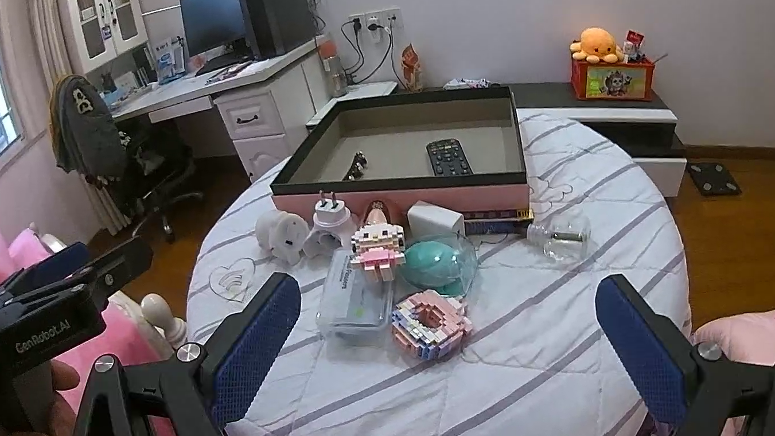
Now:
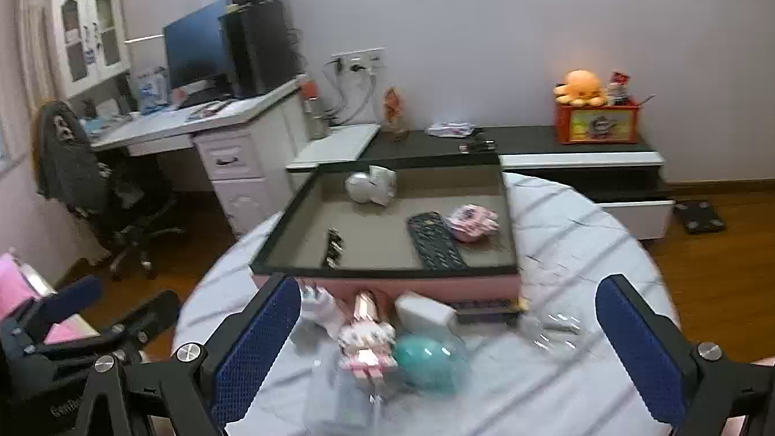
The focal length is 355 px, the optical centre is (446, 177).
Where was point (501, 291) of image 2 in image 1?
[510, 201]
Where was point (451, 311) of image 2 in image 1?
[460, 217]
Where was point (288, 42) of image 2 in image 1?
[307, 4]
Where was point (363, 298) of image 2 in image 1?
[376, 208]
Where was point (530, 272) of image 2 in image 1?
[538, 191]
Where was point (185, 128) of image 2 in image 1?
[204, 91]
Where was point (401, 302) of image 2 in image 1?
[412, 210]
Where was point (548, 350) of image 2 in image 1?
[554, 258]
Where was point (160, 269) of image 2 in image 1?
[180, 234]
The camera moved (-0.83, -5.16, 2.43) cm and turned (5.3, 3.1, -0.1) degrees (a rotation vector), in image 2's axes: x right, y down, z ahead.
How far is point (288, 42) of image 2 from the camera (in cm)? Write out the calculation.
Match in image 1: (307, 4)
Lens distortion: too large to triangulate
Depth by eye ≈ 138.2 cm
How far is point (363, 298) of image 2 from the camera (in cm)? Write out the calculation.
Match in image 1: (376, 208)
Lens distortion: too large to triangulate
Depth by eye ≈ 31.2 cm
